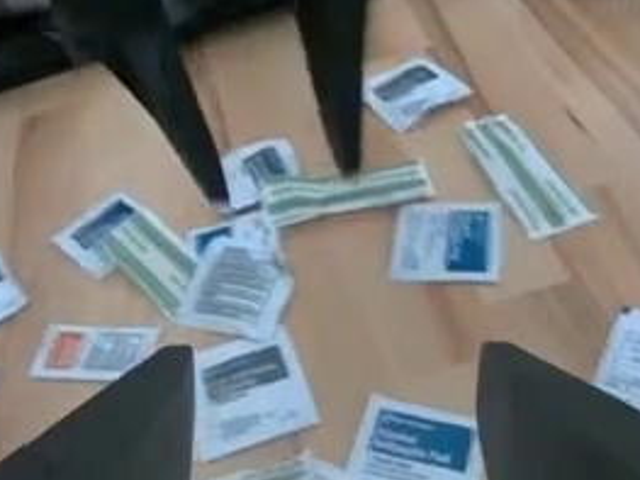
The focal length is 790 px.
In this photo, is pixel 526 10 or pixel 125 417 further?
pixel 526 10

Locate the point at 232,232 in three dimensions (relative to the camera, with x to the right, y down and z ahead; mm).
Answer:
(-47, -4, 414)

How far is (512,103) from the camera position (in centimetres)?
44.8

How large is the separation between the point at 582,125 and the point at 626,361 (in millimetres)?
150

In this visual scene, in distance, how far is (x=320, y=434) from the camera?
1.066ft

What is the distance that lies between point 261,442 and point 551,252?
0.158 meters

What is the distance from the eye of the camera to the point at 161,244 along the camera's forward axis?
0.417 meters

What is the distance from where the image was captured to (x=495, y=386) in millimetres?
100

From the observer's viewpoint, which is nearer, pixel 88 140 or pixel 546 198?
pixel 546 198

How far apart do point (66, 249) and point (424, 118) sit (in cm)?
21.4

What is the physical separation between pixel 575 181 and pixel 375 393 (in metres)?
0.153

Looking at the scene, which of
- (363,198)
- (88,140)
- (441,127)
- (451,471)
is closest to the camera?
(451,471)

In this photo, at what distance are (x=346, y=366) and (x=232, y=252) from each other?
0.092 metres

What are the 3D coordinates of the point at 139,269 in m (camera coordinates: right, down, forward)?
(-0.095, 0.015, 0.407)

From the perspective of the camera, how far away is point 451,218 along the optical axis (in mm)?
395

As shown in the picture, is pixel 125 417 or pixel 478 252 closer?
pixel 125 417

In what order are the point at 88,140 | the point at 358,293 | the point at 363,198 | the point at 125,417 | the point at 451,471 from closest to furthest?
the point at 125,417 < the point at 451,471 < the point at 358,293 < the point at 363,198 < the point at 88,140

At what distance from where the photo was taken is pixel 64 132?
0.509 meters

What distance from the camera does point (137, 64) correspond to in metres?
0.227

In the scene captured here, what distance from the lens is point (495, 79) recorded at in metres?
0.467

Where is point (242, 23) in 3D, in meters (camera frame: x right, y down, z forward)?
(-0.057, -0.155, 0.562)

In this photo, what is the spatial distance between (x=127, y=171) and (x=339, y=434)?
0.226 metres

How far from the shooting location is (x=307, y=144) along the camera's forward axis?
455mm
